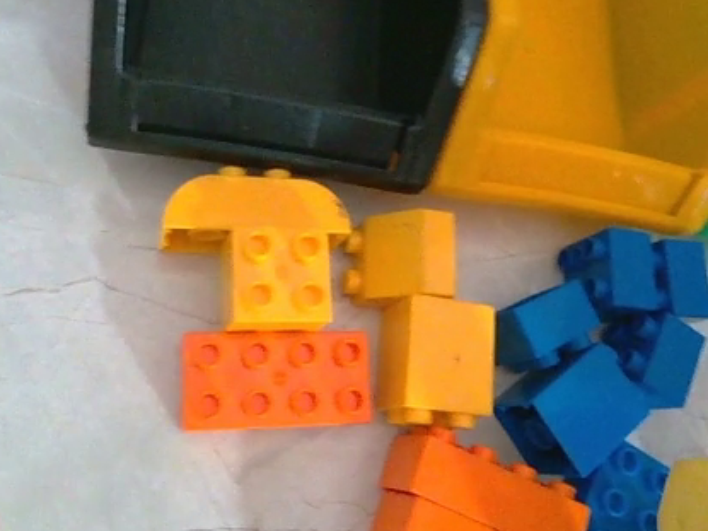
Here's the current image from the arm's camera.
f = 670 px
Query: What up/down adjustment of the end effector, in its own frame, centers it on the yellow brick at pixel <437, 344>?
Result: down by 58 millimetres
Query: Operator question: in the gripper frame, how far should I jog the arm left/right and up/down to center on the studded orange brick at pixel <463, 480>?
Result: right by 46 millimetres, down by 92 millimetres
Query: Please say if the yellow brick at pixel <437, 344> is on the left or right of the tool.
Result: right
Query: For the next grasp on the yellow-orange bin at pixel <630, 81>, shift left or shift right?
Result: right
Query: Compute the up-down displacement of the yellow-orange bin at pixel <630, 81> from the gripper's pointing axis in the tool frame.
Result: up by 5 millimetres
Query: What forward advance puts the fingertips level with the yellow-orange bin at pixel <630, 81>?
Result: 244 millimetres
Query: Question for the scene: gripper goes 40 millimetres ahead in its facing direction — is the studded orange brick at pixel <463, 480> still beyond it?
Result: yep
